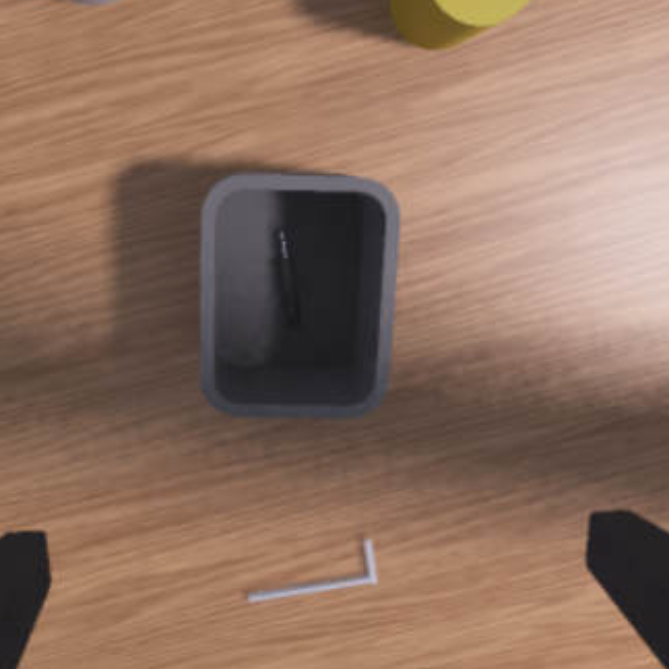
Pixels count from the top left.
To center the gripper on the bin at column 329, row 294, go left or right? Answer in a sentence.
The lateral correction needed for the bin is to the right.
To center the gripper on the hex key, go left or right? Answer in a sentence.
The lateral correction needed for the hex key is to the right.
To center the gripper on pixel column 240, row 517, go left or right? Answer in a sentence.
The lateral correction needed for pixel column 240, row 517 is to the left.
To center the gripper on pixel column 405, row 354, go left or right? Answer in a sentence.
The lateral correction needed for pixel column 405, row 354 is to the right.
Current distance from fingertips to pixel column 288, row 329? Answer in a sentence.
The separation between the fingertips and pixel column 288, row 329 measures 24.9 cm.
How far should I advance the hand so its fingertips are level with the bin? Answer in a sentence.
The forward distance from the fingertips along the gripper's axis to the bin is 24.8 cm.
